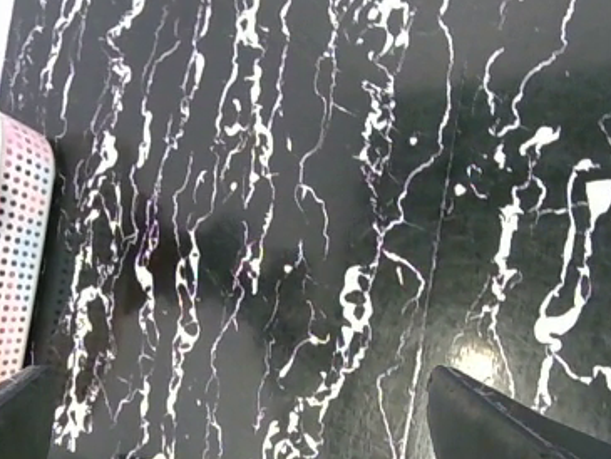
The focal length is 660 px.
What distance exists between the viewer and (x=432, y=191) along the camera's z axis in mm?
432

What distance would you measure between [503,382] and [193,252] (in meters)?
0.273

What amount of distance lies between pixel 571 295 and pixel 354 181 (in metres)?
0.163

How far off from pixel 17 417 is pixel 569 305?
0.322 metres

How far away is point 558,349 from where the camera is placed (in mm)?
370

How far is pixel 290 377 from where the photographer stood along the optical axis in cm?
46.7

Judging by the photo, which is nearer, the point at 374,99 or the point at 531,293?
the point at 531,293

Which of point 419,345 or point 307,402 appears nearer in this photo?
point 419,345

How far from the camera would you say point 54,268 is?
2.151ft

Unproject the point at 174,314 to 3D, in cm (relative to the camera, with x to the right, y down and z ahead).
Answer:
(-11.1, 7.2, 54.5)

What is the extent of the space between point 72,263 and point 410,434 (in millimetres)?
391

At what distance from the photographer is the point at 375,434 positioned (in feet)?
1.380

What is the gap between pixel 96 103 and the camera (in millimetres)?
662

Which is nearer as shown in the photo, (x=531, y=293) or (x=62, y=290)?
(x=531, y=293)

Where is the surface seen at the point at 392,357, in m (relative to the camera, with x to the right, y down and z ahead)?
(0.056, 0.084, 0.425)

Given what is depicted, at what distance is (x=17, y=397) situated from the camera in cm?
12.1

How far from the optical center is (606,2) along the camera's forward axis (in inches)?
15.57

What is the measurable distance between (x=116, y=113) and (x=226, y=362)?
0.285 metres

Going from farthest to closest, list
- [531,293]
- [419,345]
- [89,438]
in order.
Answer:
[89,438] > [419,345] > [531,293]

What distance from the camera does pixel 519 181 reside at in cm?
40.2

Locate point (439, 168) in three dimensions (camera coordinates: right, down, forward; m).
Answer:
(0.084, -0.038, 0.434)

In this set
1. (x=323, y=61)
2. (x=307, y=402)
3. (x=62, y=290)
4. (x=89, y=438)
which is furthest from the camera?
(x=62, y=290)

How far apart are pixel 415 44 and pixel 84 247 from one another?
1.201ft
